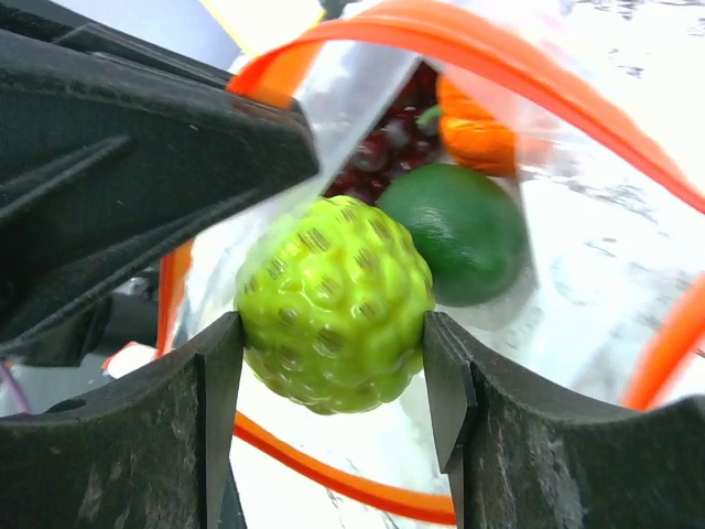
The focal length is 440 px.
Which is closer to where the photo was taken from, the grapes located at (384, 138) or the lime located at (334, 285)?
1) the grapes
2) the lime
2
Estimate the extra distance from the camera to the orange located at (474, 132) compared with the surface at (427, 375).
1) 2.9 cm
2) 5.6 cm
2
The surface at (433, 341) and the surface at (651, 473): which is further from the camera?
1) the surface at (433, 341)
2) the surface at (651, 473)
1
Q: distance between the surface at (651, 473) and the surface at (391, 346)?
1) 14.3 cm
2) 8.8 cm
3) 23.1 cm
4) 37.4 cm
2
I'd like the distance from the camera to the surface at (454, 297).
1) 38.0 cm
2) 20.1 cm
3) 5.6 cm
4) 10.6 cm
2
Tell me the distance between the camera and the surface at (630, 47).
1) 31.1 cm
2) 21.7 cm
2
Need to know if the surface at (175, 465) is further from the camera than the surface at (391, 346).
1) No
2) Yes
1
